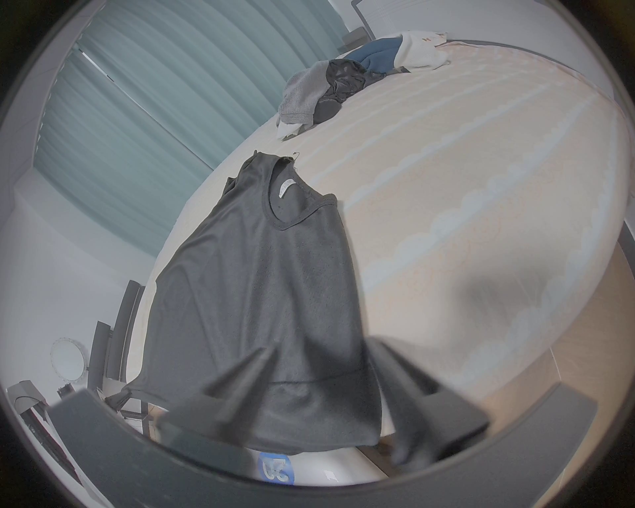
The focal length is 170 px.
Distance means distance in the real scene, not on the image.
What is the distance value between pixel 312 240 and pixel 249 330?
0.322 ft

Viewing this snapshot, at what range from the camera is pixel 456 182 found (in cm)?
10.2

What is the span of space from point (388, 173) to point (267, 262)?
148 mm

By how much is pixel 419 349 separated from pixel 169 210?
2359 mm

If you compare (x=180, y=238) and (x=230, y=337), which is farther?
(x=180, y=238)

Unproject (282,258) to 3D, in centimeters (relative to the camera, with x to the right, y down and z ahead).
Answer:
(-3.3, 0.3, 16.2)

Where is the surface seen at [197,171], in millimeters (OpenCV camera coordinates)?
(-1162, -812, 1346)

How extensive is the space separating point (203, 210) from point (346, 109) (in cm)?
53.1

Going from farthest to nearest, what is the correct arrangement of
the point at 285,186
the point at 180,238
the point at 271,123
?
the point at 271,123
the point at 180,238
the point at 285,186

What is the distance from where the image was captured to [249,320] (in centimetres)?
14.5

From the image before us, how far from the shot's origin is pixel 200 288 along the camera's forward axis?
0.233 m

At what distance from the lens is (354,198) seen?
0.154m

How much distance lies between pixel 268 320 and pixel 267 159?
1.035 ft

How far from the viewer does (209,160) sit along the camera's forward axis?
1.304m

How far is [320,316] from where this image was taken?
11.2cm

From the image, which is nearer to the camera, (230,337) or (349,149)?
(230,337)

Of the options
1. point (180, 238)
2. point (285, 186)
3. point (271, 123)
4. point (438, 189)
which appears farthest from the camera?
point (271, 123)

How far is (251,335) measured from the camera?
134 millimetres

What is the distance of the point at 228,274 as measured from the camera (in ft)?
0.675

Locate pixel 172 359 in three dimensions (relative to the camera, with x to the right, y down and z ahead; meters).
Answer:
(-0.229, 0.165, 0.194)

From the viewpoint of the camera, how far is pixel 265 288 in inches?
6.09

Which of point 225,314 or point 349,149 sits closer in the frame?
point 225,314

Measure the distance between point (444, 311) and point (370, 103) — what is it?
374mm
